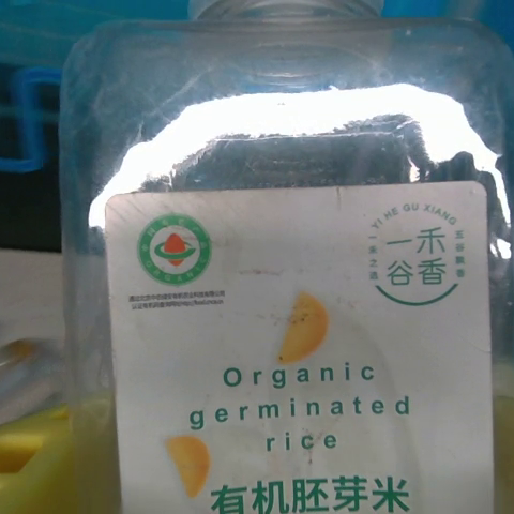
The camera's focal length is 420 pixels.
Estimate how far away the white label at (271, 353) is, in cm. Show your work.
Real size ≈ 5.5 cm
Edge pixels: (115, 358), (490, 347)
Size in the image = √((490 − 115)² + (358 − 347)²) = 375 px
Distance = focal length × real size / size in the image = 420 × 5.5 / 375 = 6.2 cm
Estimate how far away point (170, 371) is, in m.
0.061
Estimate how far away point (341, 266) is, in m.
0.062
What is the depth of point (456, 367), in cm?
6.2
